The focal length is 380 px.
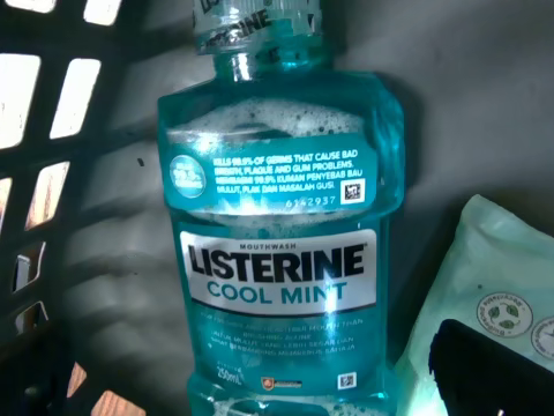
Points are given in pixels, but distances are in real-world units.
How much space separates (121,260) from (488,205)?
13.7cm

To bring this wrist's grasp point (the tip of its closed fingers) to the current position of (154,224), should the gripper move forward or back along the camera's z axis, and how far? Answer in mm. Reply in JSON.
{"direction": "forward", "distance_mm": 51}

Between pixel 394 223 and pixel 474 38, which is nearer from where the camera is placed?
pixel 474 38

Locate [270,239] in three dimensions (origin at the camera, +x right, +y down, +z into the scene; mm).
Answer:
(-2, 8, 100)

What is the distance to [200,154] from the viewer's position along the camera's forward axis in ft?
0.302

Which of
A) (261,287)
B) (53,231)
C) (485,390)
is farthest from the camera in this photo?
(53,231)

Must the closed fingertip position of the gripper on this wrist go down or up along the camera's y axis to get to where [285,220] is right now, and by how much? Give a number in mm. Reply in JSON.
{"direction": "up", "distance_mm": 31}

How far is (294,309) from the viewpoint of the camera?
0.354 ft

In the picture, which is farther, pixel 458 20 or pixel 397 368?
pixel 397 368

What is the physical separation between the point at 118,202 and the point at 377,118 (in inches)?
3.98

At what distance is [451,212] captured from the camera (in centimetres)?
12.8

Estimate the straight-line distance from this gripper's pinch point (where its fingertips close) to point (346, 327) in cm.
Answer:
3.3

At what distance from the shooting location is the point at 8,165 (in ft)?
0.307

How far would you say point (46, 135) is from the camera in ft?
0.330

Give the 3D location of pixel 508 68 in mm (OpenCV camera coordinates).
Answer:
(66, -40, 112)

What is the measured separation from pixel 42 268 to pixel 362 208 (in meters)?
0.121

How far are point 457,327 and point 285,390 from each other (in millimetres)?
58

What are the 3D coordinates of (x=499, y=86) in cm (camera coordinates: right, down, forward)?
(6.5, -3.6, 11.4)

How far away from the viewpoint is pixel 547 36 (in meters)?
0.108

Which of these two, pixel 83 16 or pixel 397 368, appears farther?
pixel 397 368

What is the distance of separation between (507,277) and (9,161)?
14.8 centimetres

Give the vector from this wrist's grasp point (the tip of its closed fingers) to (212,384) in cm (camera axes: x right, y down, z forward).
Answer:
(-1.5, 2.8, 3.5)

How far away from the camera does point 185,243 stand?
11.1cm

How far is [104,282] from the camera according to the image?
0.157 meters

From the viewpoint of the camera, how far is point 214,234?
10.3 centimetres

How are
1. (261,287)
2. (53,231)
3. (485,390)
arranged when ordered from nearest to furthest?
(485,390)
(261,287)
(53,231)
